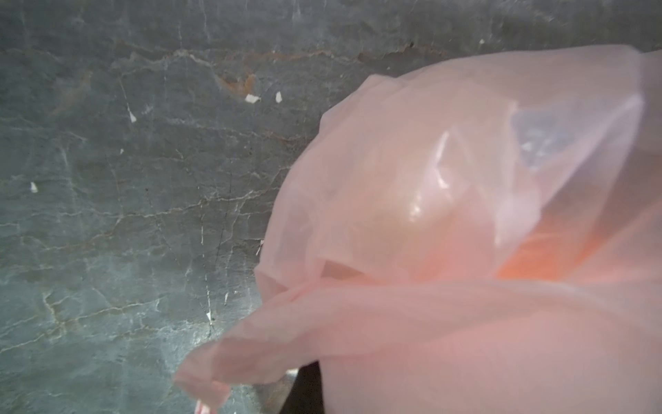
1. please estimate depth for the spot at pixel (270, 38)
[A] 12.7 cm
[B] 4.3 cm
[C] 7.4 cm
[A]
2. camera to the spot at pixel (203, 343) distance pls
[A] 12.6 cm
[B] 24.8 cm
[A]
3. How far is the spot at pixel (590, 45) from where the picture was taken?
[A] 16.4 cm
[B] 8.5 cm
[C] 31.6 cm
[A]
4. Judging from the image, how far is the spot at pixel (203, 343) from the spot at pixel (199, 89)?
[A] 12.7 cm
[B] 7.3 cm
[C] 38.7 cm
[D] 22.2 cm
[A]
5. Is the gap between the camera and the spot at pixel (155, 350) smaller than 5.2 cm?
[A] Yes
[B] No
[B]
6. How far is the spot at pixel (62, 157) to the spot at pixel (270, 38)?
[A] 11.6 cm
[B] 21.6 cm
[A]
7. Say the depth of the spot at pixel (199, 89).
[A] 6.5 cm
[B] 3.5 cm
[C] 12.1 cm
[C]
